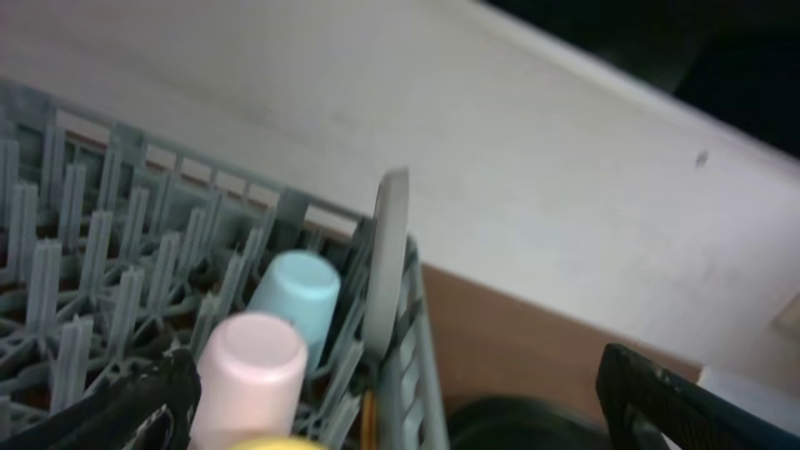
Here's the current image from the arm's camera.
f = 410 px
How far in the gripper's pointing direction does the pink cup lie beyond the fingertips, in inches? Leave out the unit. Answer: 3.7
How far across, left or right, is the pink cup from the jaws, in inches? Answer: left 3.2
